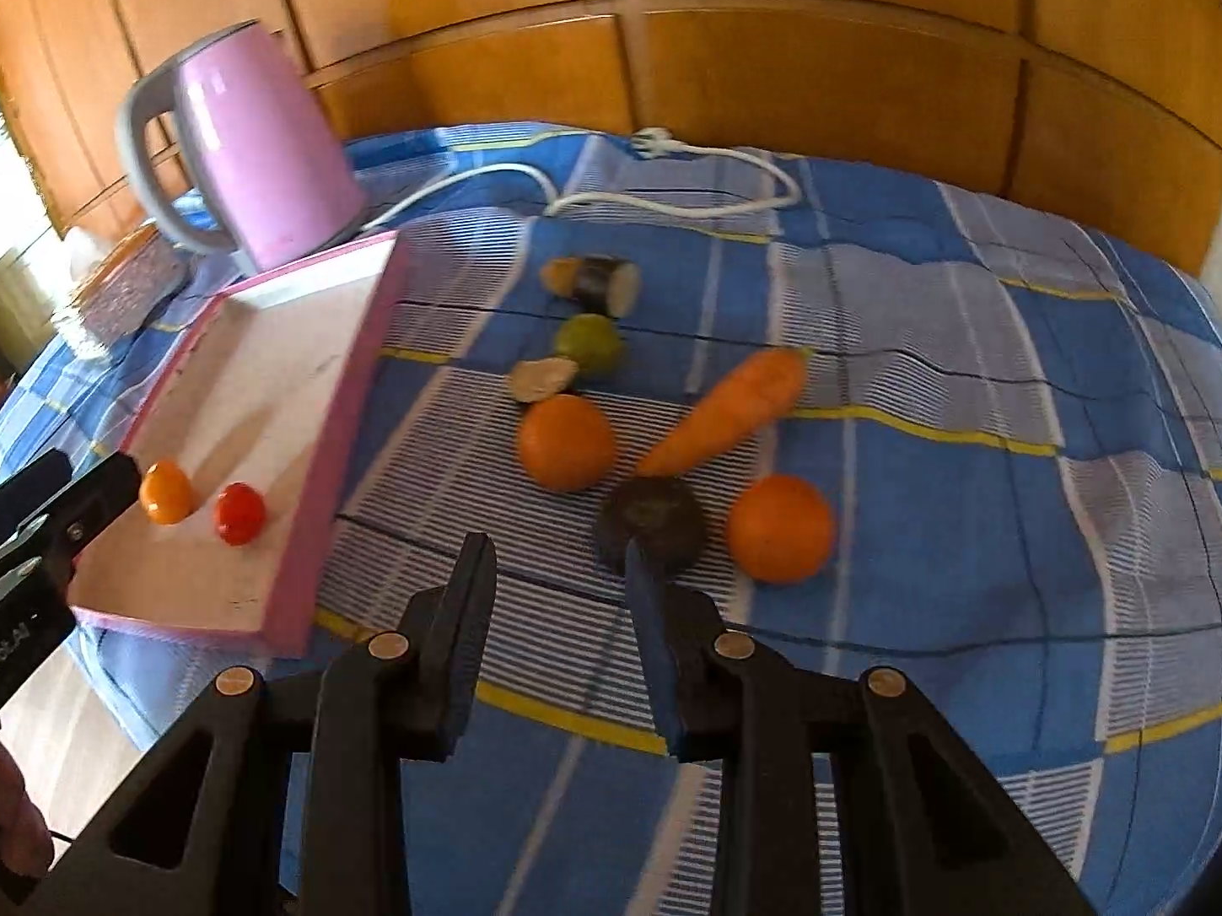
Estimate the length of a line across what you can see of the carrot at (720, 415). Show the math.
Actual span ~ 2.4 cm
Edge pixels: (704, 396), (741, 441)
Apparent span = sqrt((741 - 704)**2 + (441 - 396)**2) = 58 px
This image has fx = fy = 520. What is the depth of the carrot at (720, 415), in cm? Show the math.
Distance = focal length * actual span / apparent span = 520 * 2.4 / 58 = 21.5 cm
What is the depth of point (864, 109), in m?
0.35
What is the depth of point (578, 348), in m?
0.25
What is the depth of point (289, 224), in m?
0.39
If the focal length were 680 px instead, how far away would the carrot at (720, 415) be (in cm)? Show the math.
Distance = focal length * actual span / apparent span = 680 * 2.4 / 58 = 28.1 cm
